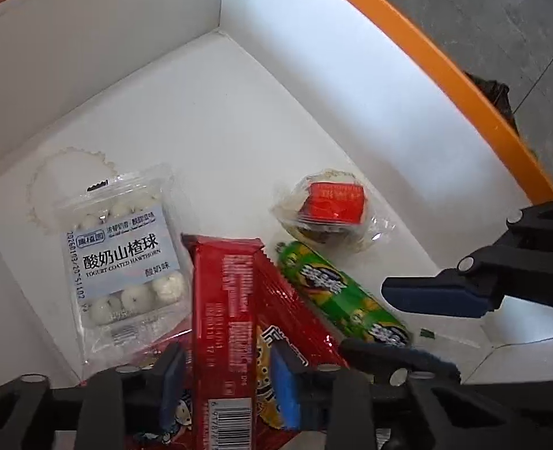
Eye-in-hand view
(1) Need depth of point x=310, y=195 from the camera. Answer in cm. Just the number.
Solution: 22
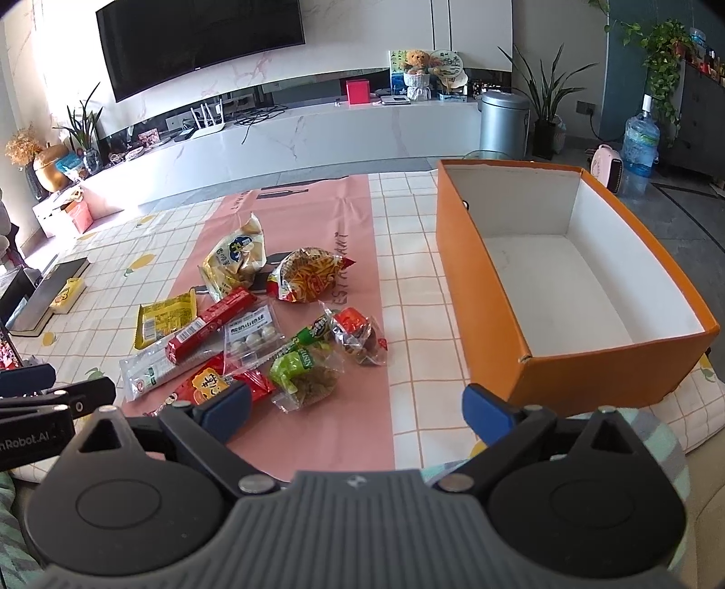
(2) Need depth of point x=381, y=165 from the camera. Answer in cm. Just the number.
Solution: 168
